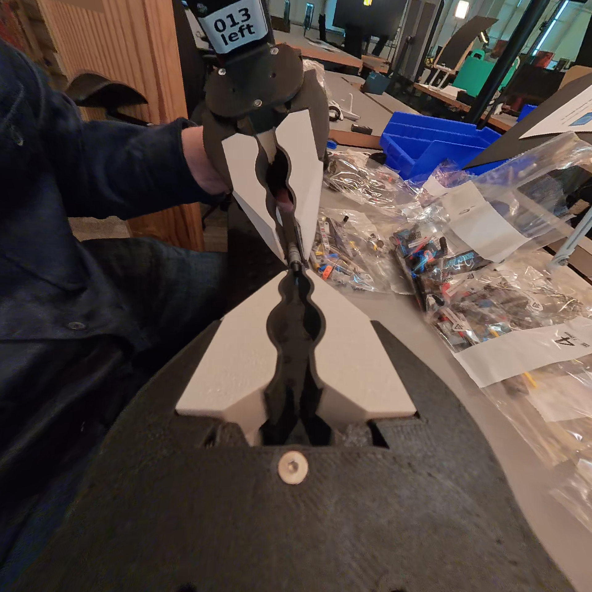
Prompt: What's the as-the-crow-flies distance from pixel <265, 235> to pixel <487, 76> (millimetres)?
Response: Approximately 3407 millimetres

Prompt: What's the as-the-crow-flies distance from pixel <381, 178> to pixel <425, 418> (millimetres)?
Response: Approximately 546 millimetres

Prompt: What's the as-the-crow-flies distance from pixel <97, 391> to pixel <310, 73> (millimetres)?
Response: Approximately 352 millimetres

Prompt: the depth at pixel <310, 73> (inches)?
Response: Approximately 6.8 inches

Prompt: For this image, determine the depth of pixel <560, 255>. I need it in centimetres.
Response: Approximately 41.7 centimetres

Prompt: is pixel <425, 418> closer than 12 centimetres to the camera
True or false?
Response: True

